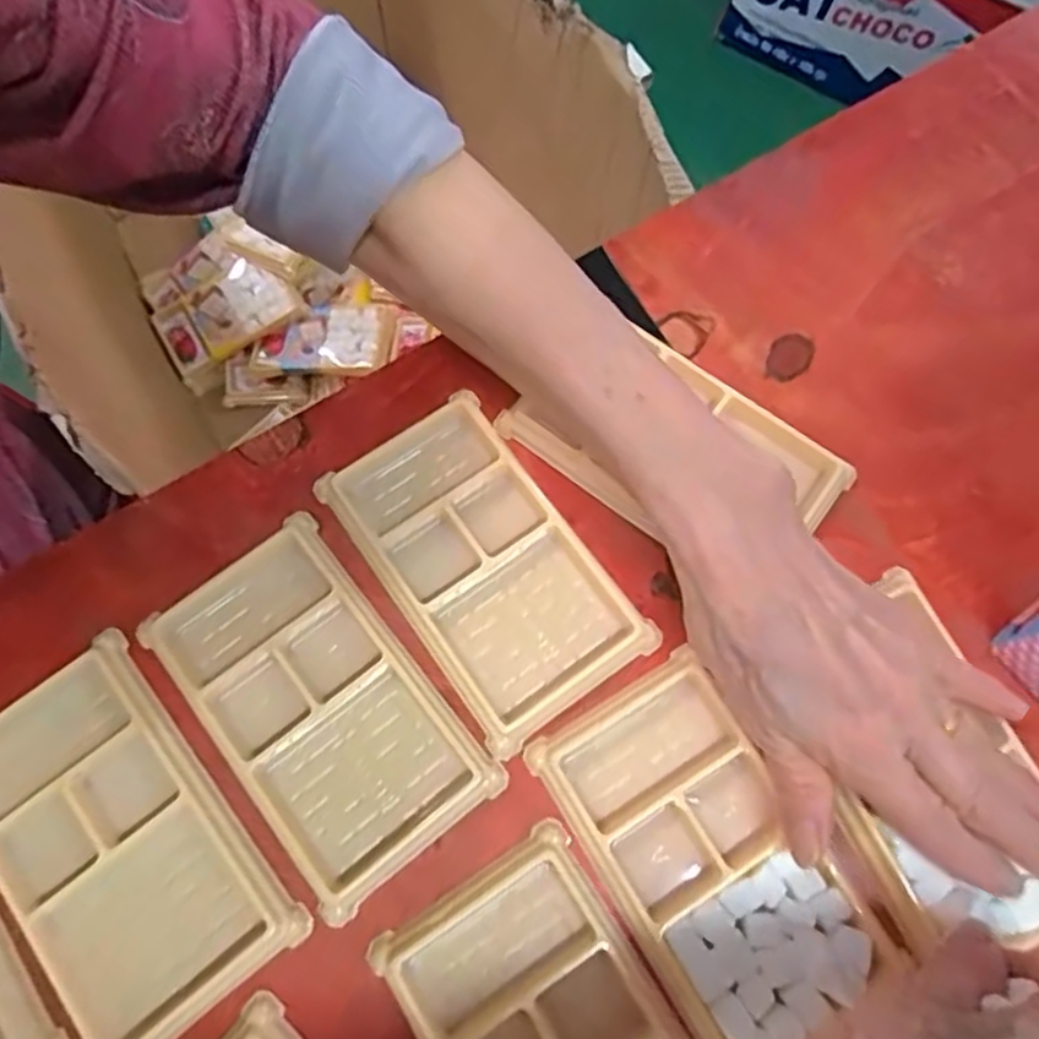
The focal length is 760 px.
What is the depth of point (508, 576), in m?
0.305
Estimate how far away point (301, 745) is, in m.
0.285
